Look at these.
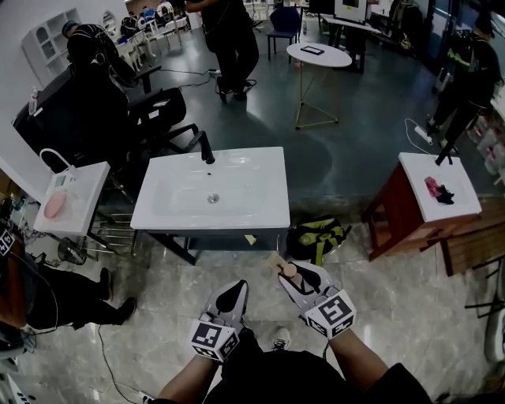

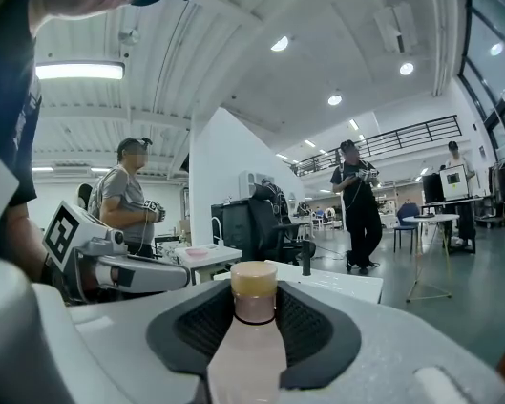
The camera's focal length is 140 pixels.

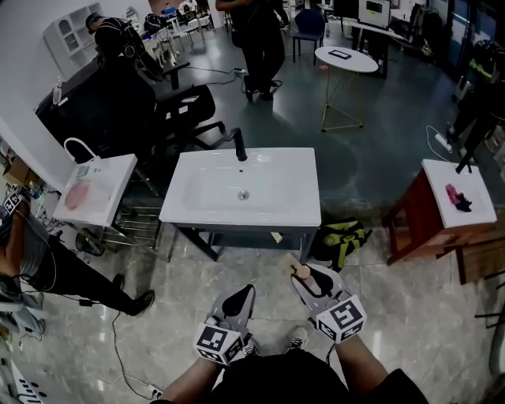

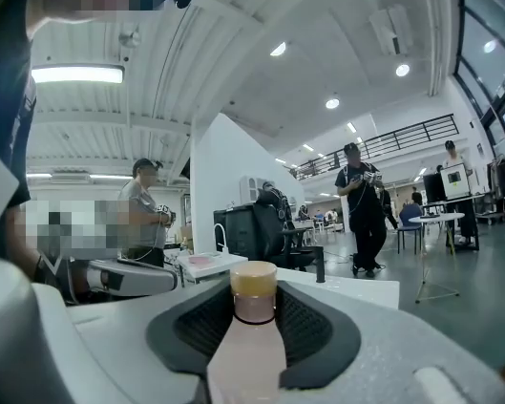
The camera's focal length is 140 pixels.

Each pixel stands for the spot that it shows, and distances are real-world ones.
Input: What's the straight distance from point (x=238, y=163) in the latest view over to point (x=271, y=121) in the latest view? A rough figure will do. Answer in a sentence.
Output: As the crow flies, point (x=238, y=163) in the latest view to point (x=271, y=121) in the latest view is 14 feet.
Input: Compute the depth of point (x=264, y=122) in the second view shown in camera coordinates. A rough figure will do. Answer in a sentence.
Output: Point (x=264, y=122) in the second view shown lies at roughly 21 feet from the camera.
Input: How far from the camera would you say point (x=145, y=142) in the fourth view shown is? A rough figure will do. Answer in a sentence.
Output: The scene depth at point (x=145, y=142) in the fourth view shown is 8 feet.
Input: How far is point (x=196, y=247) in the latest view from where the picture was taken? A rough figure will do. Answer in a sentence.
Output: Along the camera's viewing axis, point (x=196, y=247) in the latest view is 5 feet out.
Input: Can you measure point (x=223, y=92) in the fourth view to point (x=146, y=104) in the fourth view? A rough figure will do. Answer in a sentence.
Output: As the crow flies, point (x=223, y=92) in the fourth view to point (x=146, y=104) in the fourth view is 4 feet.
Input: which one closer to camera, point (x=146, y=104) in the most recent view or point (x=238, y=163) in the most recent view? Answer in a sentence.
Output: Comparing point (x=146, y=104) in the most recent view with point (x=238, y=163) in the most recent view, the nearer to the camera is point (x=146, y=104) in the most recent view.
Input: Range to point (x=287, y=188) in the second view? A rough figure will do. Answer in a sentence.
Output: The estimated depth of point (x=287, y=188) in the second view from the camera is 14 feet.
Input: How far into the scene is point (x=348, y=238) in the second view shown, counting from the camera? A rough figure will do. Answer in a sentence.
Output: The z-distance from the camera to point (x=348, y=238) in the second view shown is 11 feet.
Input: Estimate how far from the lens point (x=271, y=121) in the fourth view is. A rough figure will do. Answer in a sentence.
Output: The estimated depth of point (x=271, y=121) in the fourth view from the camera is 20 feet.
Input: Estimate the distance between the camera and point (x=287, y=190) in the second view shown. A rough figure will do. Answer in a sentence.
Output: Along the camera's viewing axis, point (x=287, y=190) in the second view shown is 14 feet out.
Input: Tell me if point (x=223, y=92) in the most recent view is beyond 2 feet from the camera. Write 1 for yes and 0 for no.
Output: 1
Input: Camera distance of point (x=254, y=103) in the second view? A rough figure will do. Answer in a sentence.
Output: From where the picture was taken, point (x=254, y=103) in the second view is about 17 feet away.
